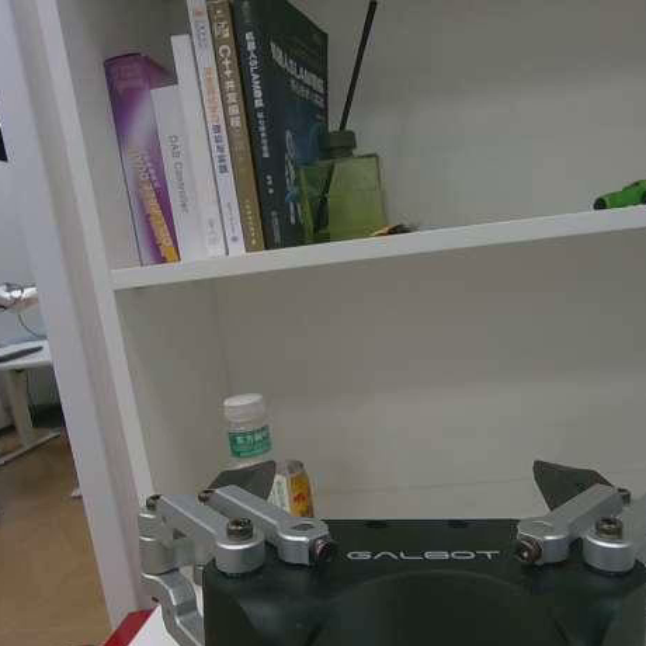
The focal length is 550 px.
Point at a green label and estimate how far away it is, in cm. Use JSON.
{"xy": [245, 443], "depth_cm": 54.8}
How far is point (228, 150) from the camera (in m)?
0.533
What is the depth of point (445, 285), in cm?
72.3
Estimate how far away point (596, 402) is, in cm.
73.2
